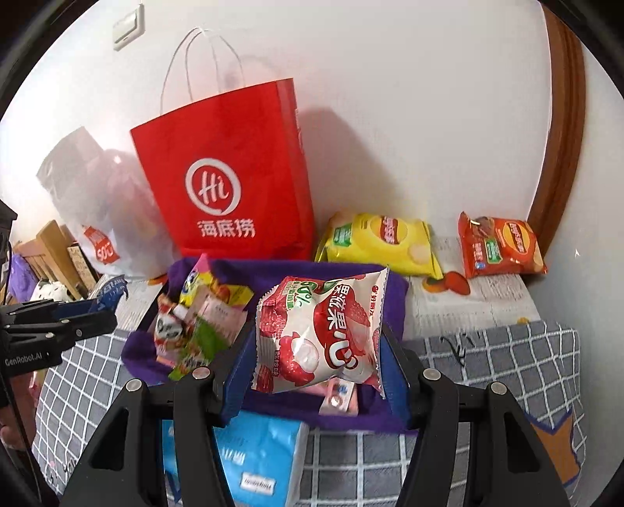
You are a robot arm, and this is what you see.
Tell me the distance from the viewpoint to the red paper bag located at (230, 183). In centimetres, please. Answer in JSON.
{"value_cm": 27.2}
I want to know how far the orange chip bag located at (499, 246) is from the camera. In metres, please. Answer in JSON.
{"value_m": 0.319}
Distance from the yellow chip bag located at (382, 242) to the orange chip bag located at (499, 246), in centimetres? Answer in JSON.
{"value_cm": 21.3}
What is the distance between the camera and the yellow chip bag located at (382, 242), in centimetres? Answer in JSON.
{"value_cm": 34.5}
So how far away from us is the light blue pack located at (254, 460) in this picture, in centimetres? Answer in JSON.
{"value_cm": 13.5}
